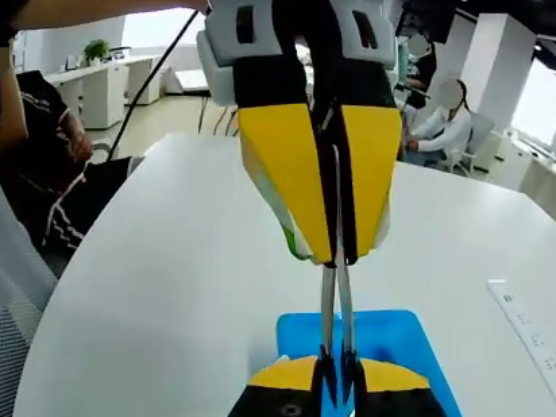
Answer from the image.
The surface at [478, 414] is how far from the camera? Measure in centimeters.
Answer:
16.7 cm
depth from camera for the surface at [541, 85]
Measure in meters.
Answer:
2.946 m
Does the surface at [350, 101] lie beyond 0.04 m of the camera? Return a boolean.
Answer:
true
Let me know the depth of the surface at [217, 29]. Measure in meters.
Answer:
0.089 m
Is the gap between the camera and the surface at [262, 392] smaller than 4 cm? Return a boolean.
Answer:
false
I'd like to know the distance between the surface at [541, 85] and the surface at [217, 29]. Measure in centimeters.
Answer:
560.2 cm
